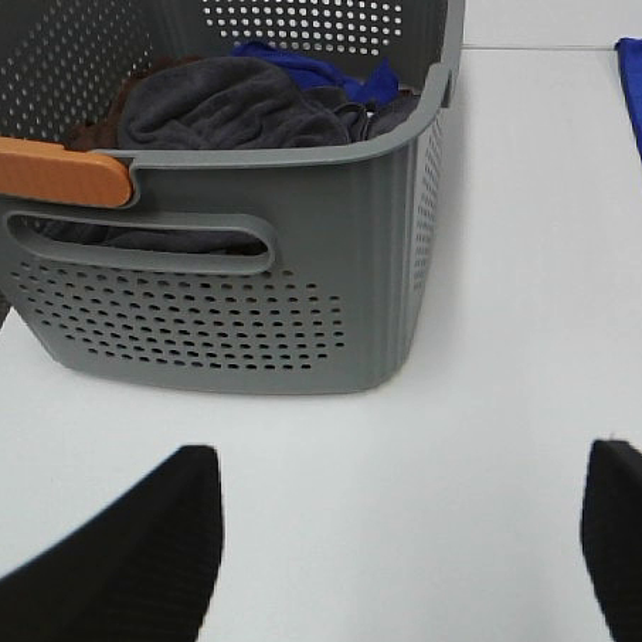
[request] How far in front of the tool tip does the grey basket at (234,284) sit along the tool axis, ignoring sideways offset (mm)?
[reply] 217
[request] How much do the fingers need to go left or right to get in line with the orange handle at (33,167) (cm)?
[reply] left by 14.0
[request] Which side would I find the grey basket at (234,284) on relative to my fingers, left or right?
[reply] left
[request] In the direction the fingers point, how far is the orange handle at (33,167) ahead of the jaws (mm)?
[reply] 177
